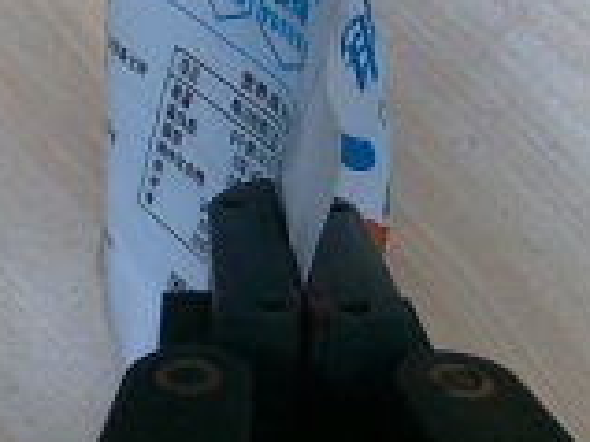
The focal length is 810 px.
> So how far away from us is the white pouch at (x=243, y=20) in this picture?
107 mm
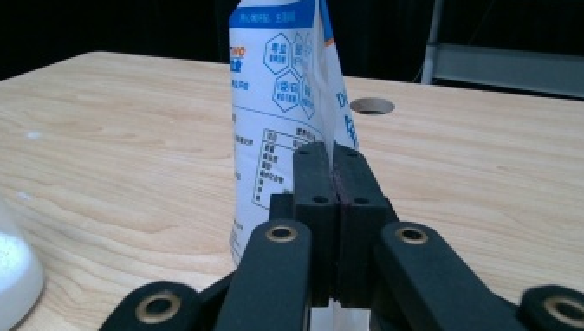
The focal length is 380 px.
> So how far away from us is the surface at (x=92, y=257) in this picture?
242 mm
